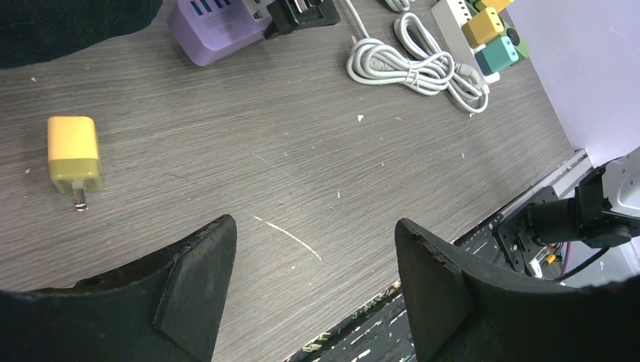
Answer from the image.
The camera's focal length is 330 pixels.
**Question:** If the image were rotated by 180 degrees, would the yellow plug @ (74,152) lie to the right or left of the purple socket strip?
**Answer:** right

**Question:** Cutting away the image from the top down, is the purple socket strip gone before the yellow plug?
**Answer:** yes

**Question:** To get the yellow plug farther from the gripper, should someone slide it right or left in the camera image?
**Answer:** left

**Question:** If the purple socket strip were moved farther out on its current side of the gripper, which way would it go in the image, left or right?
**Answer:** left

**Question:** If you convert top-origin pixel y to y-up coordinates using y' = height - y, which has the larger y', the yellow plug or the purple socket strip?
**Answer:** the purple socket strip

